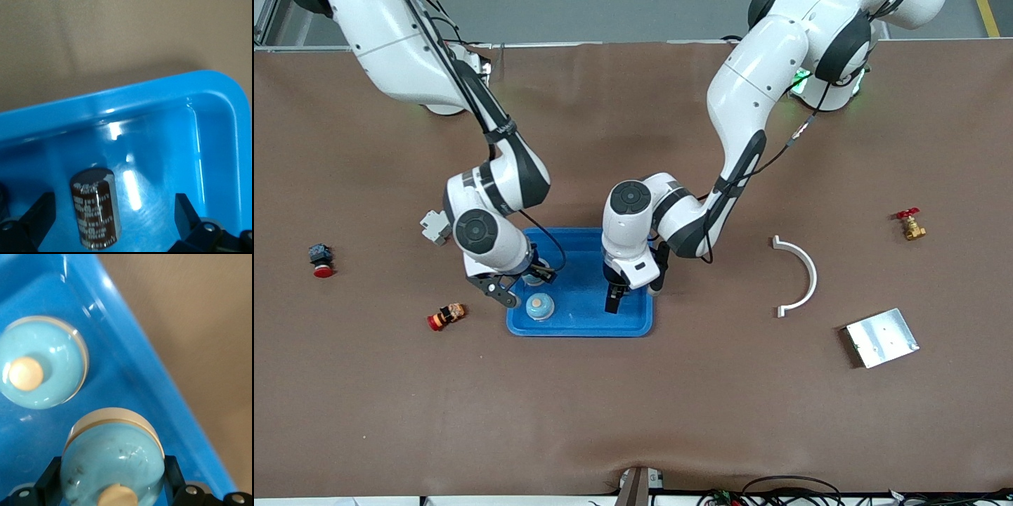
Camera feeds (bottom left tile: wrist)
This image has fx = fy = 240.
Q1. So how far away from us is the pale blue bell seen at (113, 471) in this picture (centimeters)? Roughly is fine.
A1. From the lens, the pale blue bell seen at (113, 471) is about 12 centimeters away.

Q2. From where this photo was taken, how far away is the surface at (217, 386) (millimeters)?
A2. The depth of the surface at (217, 386) is 191 millimeters.

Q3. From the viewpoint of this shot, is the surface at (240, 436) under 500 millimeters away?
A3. Yes

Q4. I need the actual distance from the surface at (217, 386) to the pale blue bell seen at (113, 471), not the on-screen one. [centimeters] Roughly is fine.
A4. The direct distance between the surface at (217, 386) and the pale blue bell seen at (113, 471) works out to 11 centimeters.

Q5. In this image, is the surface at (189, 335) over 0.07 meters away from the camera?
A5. Yes

